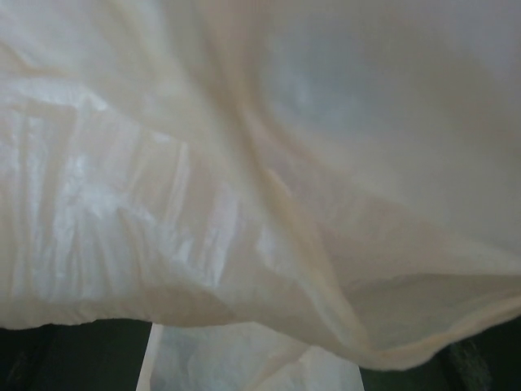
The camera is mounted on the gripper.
The plastic bag @ (x=295, y=167) lies to the gripper's right.
Counting only the direction the gripper points, the plastic bag @ (x=295, y=167) is ahead of the jaw tips by 5 cm.
